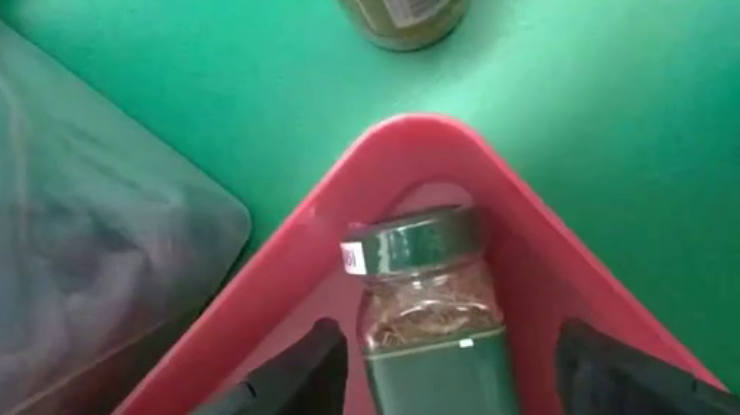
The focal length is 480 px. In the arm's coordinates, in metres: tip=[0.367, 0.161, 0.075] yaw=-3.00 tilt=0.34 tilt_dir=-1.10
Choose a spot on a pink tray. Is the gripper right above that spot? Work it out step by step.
Pink tray: pixel (419, 163)
Spot straight below the gripper: (450, 334)
Offset right in the picture ~ -0.010 m
Offset up in the picture ~ 0.046 m
Picture right, in the arm's axes = (cos(yaw), sin(yaw)) = (cos(-3.00), sin(-3.00)) = (-0.990, -0.141)
Picture up, in the arm's axes = (-sin(yaw), cos(yaw)) = (0.141, -0.990)
Move = offset right * picture right + offset up * picture up = -0.010 * (-0.990, -0.141) + 0.046 * (0.141, -0.990) = (0.016, -0.044) m
New position = tip + move = (0.367, 0.161) + (0.016, -0.044) = (0.383, 0.117) m
Distance to move = sqrt(0.016**2 + (-0.044)**2) = 0.047 m
Lined up (within 0.02 m)? 0.047 >= 0.02, so no
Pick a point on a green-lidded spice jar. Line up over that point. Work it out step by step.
Green-lidded spice jar: pixel (405, 21)
Spot straight below the gripper: (450, 334)
Offset right in the picture ~ -0.014 m
Offset up in the picture ~ 0.089 m
Picture right, in the arm's axes = (cos(yaw), sin(yaw)) = (cos(-3.00), sin(-3.00)) = (-0.990, -0.141)
Picture up, in the arm's axes = (-sin(yaw), cos(yaw)) = (0.141, -0.990)
Move = offset right * picture right + offset up * picture up = -0.014 * (-0.990, -0.141) + 0.089 * (0.141, -0.990) = (0.026, -0.086) m
New position = tip + move = (0.367, 0.161) + (0.026, -0.086) = (0.393, 0.075) m
Distance to move = sqrt(0.026**2 + (-0.086)**2) = 0.090 m
Lined up already (within 0.02 m)? 0.090 >= 0.02, so no
